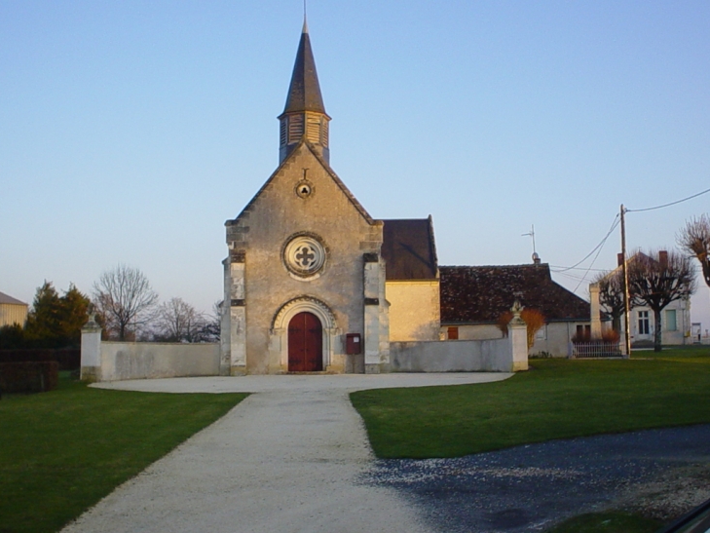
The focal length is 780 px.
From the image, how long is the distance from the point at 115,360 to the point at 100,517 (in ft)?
72.4

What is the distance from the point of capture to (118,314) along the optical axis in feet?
223

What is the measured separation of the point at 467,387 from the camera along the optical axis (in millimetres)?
21658

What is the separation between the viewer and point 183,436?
1300cm

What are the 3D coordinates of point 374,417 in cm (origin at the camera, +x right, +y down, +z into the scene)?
(37, 288, 1495)

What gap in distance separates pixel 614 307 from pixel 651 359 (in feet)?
66.0

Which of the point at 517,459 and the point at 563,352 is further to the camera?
the point at 563,352

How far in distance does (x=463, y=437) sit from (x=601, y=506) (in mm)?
4552

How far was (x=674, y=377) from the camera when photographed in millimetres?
20849

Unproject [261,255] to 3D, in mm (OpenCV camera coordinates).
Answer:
(-3878, -445, 32498)

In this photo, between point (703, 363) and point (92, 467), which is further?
point (703, 363)

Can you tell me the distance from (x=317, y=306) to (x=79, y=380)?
975 centimetres

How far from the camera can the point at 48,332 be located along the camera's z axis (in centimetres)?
4671

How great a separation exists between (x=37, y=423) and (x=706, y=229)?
31860 millimetres

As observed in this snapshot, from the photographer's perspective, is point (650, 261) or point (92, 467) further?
point (650, 261)

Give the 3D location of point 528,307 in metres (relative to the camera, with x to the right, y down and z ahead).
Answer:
(10.00, 2.36, 45.23)

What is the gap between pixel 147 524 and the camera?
7253 mm

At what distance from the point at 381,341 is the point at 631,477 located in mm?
23711

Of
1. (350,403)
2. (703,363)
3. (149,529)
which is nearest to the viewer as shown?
(149,529)

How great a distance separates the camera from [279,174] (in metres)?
32.7

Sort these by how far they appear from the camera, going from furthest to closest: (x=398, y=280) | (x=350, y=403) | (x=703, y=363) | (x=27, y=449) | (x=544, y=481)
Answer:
(x=398, y=280)
(x=703, y=363)
(x=350, y=403)
(x=27, y=449)
(x=544, y=481)

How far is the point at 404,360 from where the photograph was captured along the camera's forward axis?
32.8 metres

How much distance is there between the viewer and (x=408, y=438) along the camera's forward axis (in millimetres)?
11868
